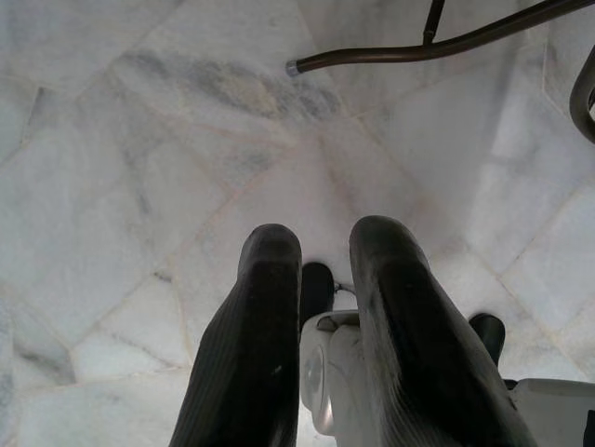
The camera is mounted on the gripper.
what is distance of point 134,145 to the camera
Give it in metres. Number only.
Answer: 0.666
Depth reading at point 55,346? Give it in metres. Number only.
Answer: 0.647
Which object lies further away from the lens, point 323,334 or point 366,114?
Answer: point 366,114
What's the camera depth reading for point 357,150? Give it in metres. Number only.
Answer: 0.674
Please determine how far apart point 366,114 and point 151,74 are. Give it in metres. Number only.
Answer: 0.392
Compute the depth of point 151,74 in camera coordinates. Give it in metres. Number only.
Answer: 0.674
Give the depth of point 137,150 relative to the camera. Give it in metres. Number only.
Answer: 0.663
